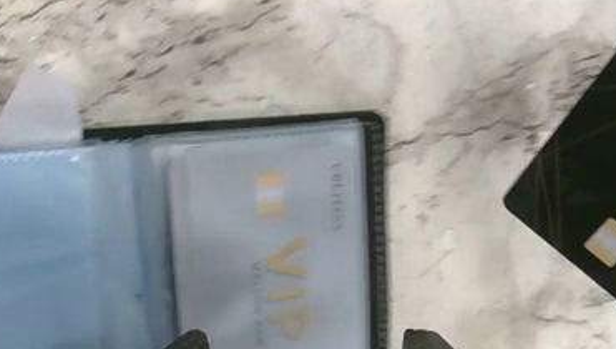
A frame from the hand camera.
Pixel 135,163 is at a depth of six inches.
When pixel 32,118 and pixel 299,225 are compared by camera distance, the farther is pixel 299,225.
The actual distance between pixel 299,225 and pixel 0,186 is close to three inches.
